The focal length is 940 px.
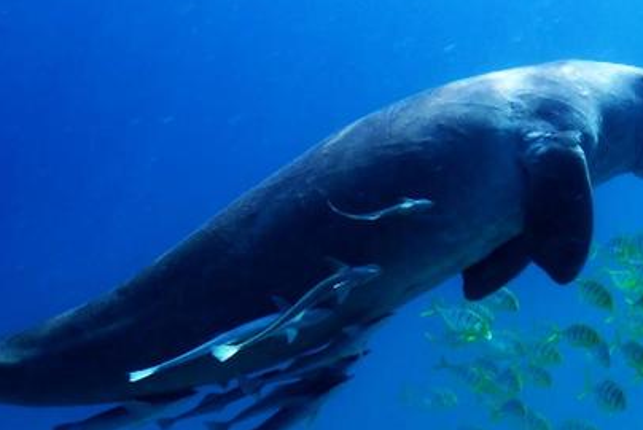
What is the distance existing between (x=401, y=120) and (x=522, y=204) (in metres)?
0.65

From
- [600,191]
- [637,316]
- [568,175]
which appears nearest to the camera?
[568,175]

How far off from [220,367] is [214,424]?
0.28 m

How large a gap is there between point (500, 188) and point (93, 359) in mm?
1915

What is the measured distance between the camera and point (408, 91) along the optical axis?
39931mm

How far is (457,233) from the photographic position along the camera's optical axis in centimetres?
400

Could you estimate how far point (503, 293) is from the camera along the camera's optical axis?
1004 cm

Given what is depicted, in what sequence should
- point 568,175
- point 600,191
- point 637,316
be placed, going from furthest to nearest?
point 600,191, point 637,316, point 568,175

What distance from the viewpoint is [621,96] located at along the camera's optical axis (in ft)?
14.9

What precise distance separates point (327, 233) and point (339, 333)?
20.6 inches

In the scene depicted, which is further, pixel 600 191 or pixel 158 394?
pixel 600 191

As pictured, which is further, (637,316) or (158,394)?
(637,316)

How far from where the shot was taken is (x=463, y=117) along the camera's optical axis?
410cm

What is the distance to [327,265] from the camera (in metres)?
3.93

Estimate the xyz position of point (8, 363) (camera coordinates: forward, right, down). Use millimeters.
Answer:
(4279, -1398, 668)

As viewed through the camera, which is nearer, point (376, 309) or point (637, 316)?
point (376, 309)

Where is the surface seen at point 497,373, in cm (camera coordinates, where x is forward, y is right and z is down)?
(1049, 199, 179)

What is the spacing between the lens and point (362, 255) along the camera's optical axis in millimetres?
3921

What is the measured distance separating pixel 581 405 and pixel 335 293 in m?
48.0

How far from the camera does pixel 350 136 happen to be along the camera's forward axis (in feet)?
13.9

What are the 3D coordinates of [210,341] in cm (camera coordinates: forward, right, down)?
(368, -43, 49)

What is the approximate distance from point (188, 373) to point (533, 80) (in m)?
2.07

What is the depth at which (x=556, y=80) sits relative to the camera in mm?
4410
